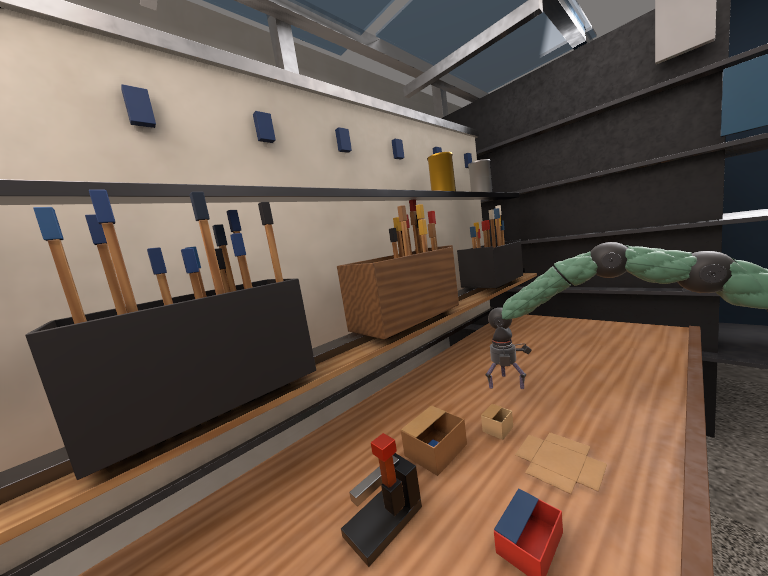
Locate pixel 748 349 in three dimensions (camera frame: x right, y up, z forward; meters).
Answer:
(2.196, -0.370, 1.712)

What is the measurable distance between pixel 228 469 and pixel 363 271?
1949 mm

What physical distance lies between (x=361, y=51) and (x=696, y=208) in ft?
7.977

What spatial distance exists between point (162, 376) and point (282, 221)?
0.756 meters

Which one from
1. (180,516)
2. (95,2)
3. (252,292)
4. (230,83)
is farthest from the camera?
(95,2)

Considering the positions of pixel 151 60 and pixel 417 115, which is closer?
pixel 151 60

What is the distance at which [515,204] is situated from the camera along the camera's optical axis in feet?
7.796

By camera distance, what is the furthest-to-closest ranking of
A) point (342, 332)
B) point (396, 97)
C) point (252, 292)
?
point (396, 97) > point (342, 332) > point (252, 292)

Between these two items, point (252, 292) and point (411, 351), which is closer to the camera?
point (252, 292)

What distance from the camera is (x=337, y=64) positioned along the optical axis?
2.552 m

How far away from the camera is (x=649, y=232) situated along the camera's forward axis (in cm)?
182.6

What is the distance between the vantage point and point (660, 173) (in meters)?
1.735

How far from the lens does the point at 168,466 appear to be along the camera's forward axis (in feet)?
3.058

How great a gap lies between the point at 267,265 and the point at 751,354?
2.702 meters

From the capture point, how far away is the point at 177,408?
59.4cm

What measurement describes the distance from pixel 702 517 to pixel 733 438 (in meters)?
1.994

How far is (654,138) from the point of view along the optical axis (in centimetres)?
172.2

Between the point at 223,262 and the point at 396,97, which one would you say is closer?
the point at 223,262

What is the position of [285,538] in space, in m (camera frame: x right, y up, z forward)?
(-0.240, -0.611, 0.693)

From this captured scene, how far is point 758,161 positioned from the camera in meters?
2.324

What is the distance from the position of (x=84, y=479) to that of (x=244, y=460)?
181.3 centimetres

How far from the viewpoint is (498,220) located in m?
1.684

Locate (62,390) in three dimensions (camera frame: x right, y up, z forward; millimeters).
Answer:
(-549, -175, 485)
